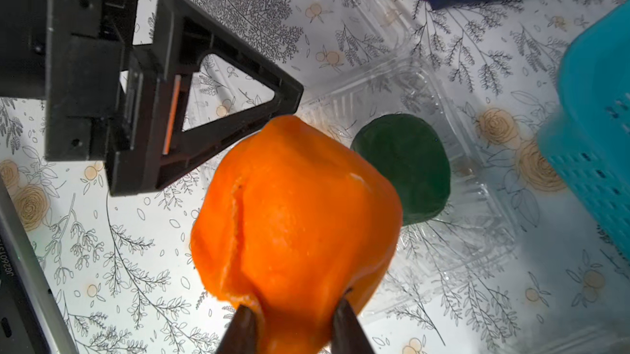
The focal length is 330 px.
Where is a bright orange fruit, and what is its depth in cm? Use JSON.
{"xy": [295, 231], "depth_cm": 8.5}
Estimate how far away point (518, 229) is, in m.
0.24
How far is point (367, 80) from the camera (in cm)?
27.8
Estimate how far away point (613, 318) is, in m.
0.22
